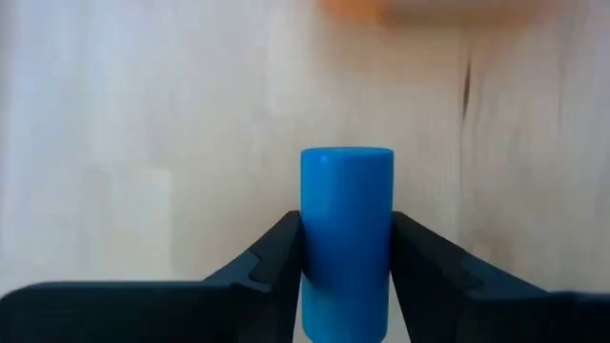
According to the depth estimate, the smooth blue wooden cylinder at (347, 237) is 8.9 cm from the camera.
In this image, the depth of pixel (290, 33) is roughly 15.5 cm.
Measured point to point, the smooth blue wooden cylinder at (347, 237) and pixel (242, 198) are 7.8 cm apart.
